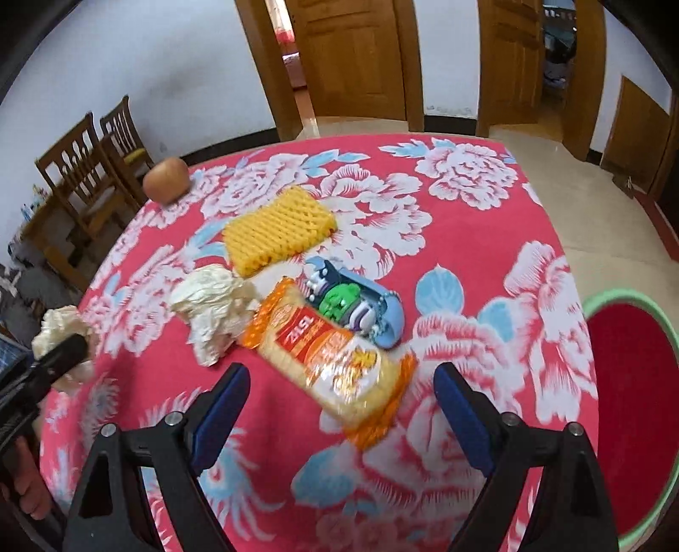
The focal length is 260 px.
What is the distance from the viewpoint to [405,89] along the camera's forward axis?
127.9 centimetres

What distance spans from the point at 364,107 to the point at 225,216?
6.132ft

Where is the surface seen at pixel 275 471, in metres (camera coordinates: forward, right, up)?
(0.112, -0.034, -0.093)

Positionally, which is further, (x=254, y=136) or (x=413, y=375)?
(x=254, y=136)

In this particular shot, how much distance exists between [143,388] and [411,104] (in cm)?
179.4

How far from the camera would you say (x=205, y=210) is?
261 millimetres

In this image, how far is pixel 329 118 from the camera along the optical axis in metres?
1.726

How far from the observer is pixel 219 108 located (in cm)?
134.7

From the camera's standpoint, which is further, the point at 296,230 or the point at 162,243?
the point at 162,243

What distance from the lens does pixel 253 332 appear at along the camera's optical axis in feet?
0.486

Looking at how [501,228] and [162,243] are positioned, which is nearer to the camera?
[501,228]

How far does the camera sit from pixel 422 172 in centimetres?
22.6

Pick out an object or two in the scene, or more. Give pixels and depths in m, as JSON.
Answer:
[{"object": "tablecloth", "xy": [467, 212], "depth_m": 0.188}, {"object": "orange snack packet", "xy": [335, 361], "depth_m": 0.119}]

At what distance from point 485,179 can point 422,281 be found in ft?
0.479

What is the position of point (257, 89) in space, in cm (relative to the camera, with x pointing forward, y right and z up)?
(123.9, -53.7, 133.5)

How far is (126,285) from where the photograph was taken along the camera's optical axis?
22.2 centimetres

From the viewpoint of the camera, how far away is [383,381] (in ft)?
0.366

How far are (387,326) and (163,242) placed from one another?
26.9 centimetres
